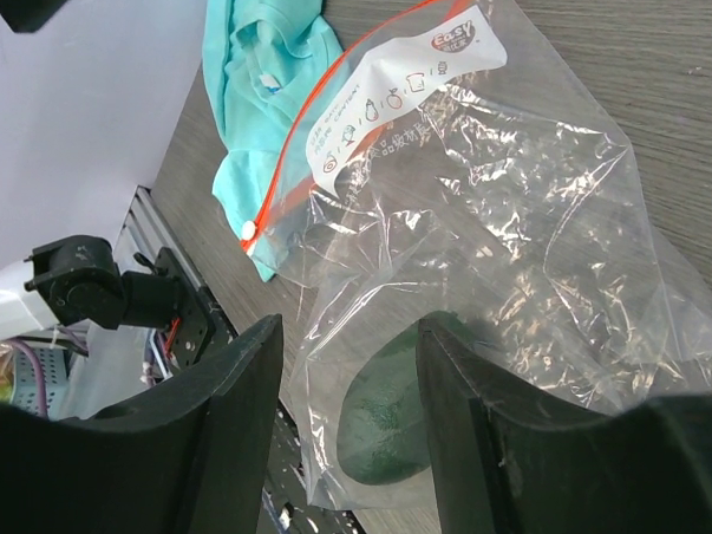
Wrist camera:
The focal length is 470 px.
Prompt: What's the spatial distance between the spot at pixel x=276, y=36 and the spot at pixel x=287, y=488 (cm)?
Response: 40.5cm or so.

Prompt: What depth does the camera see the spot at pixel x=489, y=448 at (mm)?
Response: It's 68mm away.

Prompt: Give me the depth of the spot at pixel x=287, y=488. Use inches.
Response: Estimated at 14.1in.

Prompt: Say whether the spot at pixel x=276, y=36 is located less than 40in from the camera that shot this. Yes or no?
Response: Yes.

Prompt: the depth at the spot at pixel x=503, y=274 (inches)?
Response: The spot at pixel x=503, y=274 sits about 10.3in away.

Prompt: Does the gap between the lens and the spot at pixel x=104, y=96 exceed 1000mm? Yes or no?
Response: No.

